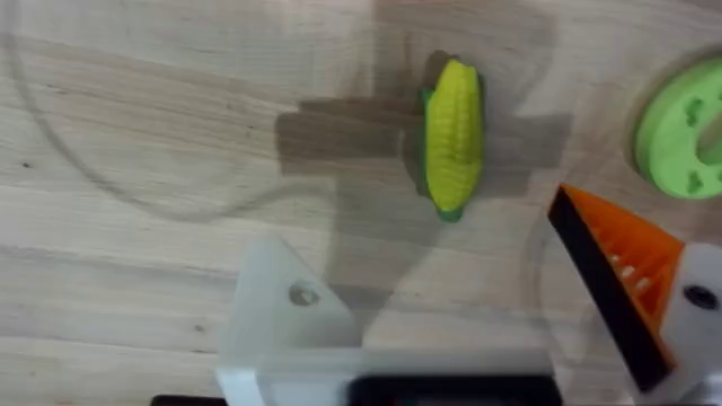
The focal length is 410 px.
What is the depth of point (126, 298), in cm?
27.3
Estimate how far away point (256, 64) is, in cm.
22.8
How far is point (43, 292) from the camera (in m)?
0.267
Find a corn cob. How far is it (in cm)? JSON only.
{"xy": [454, 135], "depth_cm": 21.5}
